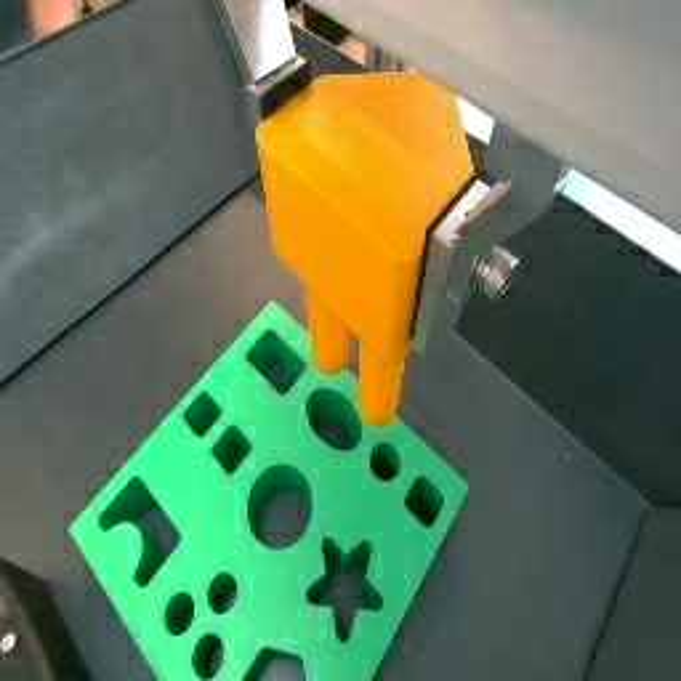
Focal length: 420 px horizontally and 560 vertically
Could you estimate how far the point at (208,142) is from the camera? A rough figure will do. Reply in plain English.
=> 55 cm from the camera.
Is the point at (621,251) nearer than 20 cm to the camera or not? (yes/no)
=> no
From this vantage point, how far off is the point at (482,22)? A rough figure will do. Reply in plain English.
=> About 7 cm.
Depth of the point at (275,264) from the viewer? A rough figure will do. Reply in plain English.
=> Its depth is about 52 cm.
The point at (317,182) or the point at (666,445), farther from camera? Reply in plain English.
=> The point at (666,445), I'd say.
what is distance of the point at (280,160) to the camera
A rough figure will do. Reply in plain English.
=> I'd say 13 cm.
